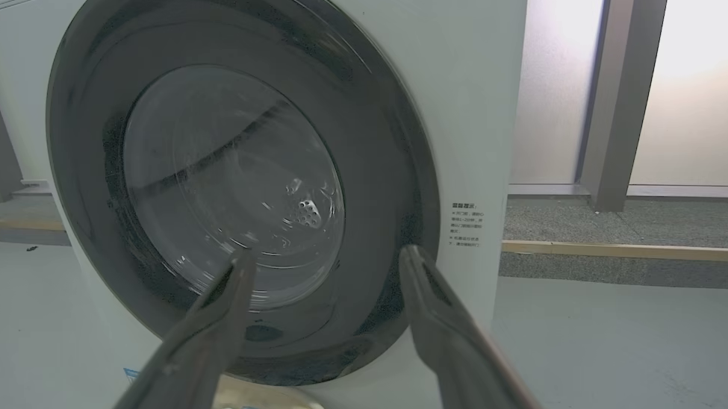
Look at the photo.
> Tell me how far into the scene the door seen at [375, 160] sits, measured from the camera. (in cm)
35
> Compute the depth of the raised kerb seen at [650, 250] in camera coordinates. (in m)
1.02
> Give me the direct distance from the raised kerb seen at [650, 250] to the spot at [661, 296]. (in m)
0.12
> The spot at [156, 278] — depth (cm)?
48
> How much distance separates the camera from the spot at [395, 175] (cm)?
34
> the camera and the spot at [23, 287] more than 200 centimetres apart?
no
